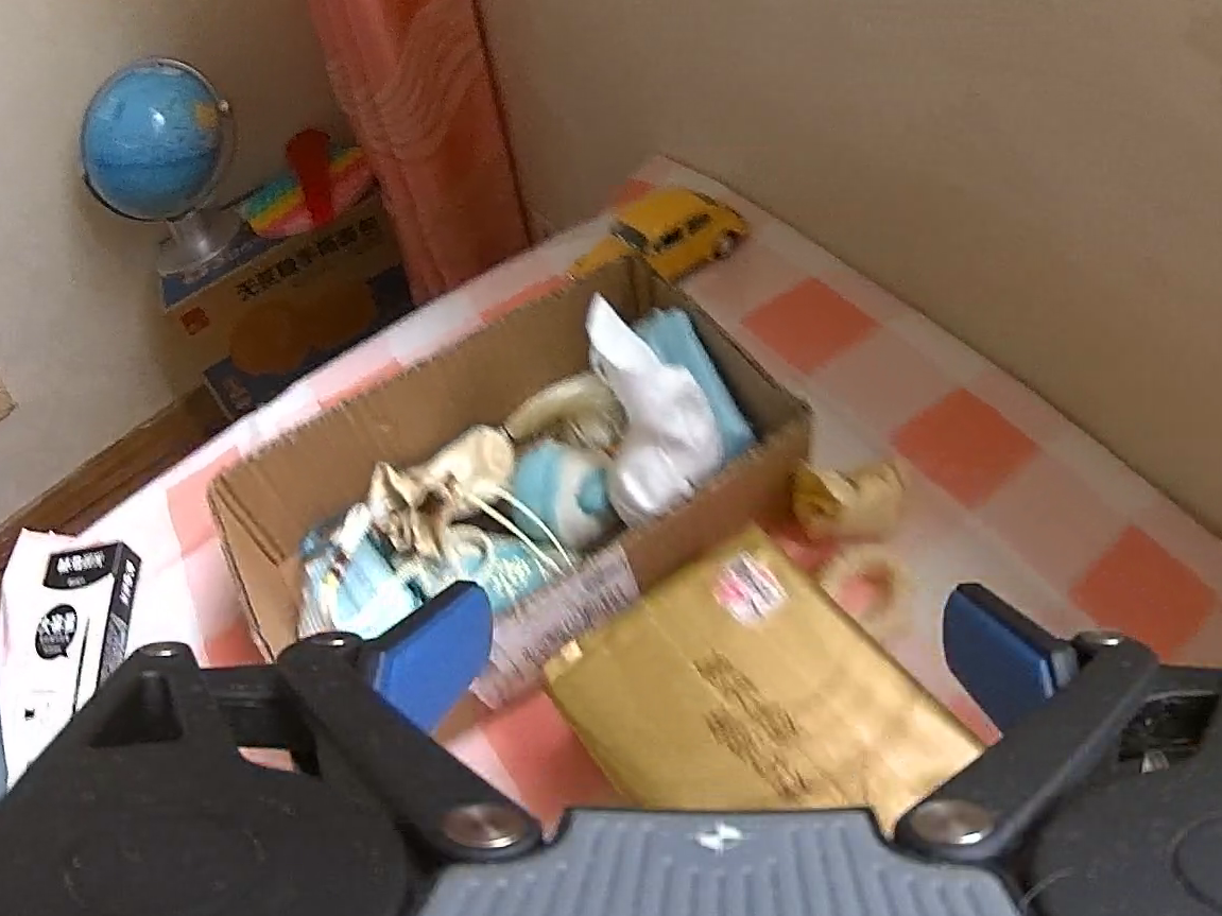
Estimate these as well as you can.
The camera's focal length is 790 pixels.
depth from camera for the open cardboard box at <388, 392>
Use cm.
33.1
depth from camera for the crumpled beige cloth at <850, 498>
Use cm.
29.7
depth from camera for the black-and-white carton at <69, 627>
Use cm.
30.0
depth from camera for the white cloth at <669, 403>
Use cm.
28.4
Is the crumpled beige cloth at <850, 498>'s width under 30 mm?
no
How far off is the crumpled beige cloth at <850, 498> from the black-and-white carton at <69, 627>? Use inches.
15.8
